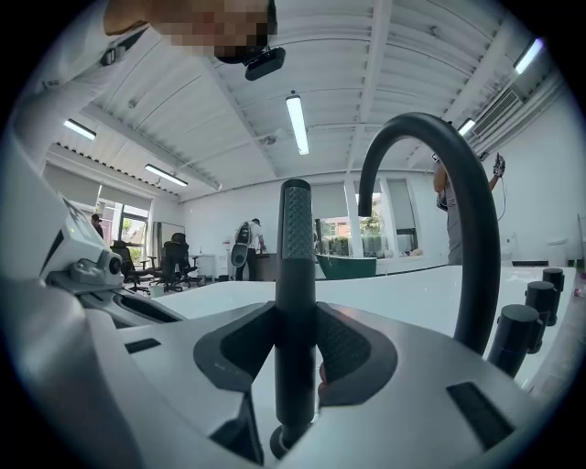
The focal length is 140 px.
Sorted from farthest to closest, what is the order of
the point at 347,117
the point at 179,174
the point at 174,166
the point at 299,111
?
1. the point at 179,174
2. the point at 174,166
3. the point at 347,117
4. the point at 299,111

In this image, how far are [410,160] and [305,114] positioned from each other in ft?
9.69

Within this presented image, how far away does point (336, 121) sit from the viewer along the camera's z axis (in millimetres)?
1983

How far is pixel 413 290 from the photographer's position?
23.28 inches

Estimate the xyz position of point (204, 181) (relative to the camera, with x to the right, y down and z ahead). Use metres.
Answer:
(-2.498, -1.452, 3.268)

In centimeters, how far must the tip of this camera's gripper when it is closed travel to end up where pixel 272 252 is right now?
346.3

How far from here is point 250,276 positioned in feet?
9.53

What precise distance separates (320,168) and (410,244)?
10.567ft

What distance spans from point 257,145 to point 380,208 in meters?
3.32

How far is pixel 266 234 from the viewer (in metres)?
3.57

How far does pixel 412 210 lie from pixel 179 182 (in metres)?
6.16

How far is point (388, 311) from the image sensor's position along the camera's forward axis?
0.58 metres

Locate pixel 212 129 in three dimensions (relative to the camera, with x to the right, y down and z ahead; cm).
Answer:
(-147.3, -187.4, 189.6)

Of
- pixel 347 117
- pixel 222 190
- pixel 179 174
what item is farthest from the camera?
pixel 222 190

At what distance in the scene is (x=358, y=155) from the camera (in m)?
2.90

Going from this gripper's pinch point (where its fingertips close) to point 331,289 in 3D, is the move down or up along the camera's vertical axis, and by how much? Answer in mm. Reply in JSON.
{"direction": "down", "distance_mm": 233}

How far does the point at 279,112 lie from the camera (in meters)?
1.78

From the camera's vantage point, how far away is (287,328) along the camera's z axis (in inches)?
4.00

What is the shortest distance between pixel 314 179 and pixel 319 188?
277mm

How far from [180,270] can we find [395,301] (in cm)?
313.7

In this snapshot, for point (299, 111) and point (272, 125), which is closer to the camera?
point (299, 111)

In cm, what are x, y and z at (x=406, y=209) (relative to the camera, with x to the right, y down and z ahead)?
(303.2, -69.4, 316.9)

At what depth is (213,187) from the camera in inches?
142.61

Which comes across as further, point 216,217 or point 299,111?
point 216,217

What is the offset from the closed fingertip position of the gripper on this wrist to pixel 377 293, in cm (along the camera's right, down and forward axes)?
(43.9, 25.8, 52.6)

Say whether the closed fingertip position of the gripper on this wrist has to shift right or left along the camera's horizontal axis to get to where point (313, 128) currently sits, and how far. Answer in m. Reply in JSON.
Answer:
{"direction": "right", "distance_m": 0.303}

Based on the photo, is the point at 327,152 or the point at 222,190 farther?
the point at 222,190
